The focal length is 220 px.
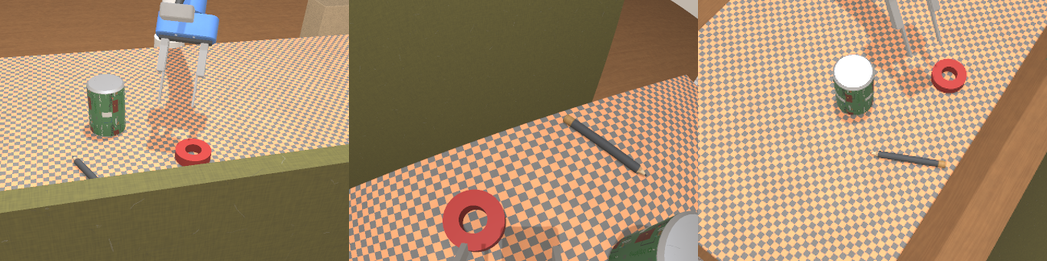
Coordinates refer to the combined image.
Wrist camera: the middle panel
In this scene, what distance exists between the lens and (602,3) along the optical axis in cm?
50.8

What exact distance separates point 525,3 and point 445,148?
0.531 meters

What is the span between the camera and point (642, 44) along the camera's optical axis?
2.022 meters

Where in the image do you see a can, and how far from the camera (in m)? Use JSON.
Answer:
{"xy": [667, 259], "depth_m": 0.112}

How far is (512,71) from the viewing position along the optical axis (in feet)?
1.940

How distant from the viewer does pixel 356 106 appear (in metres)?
0.437

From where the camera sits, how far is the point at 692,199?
9.59 inches

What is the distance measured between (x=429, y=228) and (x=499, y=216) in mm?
91

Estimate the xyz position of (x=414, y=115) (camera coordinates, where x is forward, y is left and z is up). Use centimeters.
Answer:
(55.8, 30.1, 4.5)

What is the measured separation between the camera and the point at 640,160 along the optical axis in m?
0.282

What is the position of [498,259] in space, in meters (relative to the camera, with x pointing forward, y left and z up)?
(0.209, 0.028, -0.140)

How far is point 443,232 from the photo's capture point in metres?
0.224

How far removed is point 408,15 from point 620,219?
19.53 inches

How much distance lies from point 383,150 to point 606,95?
142.9 centimetres

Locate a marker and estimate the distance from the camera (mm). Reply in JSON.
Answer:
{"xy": [603, 145], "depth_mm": 283}

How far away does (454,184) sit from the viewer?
0.260 metres
